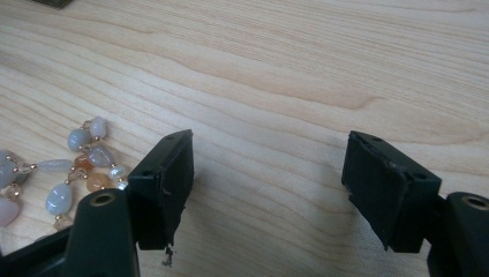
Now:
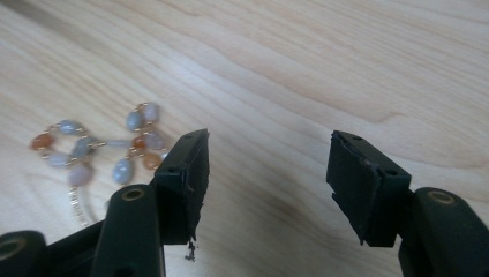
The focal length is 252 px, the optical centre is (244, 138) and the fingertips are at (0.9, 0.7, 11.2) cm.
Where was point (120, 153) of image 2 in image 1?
[58, 178]
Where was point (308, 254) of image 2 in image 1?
[304, 270]
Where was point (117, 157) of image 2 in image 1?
[53, 184]
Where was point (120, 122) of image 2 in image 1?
[63, 145]
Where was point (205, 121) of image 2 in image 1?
[163, 131]
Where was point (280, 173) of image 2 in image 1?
[257, 176]
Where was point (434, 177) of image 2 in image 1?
[434, 156]
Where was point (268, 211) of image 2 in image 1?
[246, 224]
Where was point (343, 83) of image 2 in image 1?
[312, 76]
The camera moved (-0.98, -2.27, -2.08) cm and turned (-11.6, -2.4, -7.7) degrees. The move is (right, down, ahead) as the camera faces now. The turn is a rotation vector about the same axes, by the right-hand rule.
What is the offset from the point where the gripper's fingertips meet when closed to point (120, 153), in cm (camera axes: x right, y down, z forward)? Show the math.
Same point in image 1: (58, 178)
Lens distortion: small
Corrected for the turn = (58, 178) rotated by (11.6, 2.4, 7.7) degrees = (74, 103)
Parallax in y = 103 - 153 = -50 px
Pixels from centre = 103 - 138 = -35 px
Depth = (focal length * move down - pixels from centre * move ahead) / parallax = (252 * (-2.27) - (-35) * (-2.08)) / (-50) = (-572.04 - 72.8) / (-50) = -644.84 / (-50) = 12.9 cm
Right of the camera = (x - centre x) * depth / focal length = (120 - 244) * 12.9 / 252 = -6.3 cm
Down from the camera = (y - centre y) * depth / focal length = (153 - 138) * 12.9 / 252 = 0.8 cm
From the fingertips = (right, down, depth) - fingertips = (-6.3, 0.8, 12.9) - (0.9, 0.7, 11.2) = (-7.2, 0.1, 1.7) cm
If I closed now, would that point be between the fingertips? no
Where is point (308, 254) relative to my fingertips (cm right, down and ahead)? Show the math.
Same point in image 1: (304, 270)
Lens distortion: small
Corrected for the turn = (304, 270) rotated by (11.6, 2.4, 7.7) degrees = (296, 218)
Parallax in y = 218 - 254 = -36 px
Pixels from centre = 218 - 138 = 80 px
Depth = (focal length * move down - pixels from centre * move ahead) / parallax = (252 * (-2.27) - 80 * (-2.08)) / (-36) = (-572.04 - (-166.4)) / (-36) = -405.64 / (-36) = 11.3 cm
Right of the camera = (x - centre x) * depth / focal length = (308 - 244) * 11.3 / 252 = 2.9 cm
Down from the camera = (y - centre y) * depth / focal length = (254 - 138) * 11.3 / 252 = 5.2 cm
From the fingertips = (right, down, depth) - fingertips = (2.9, 5.2, 11.3) - (0.9, 0.7, 11.2) = (2.0, 4.5, 0.1) cm
If I closed now, would that point be between the fingertips? no
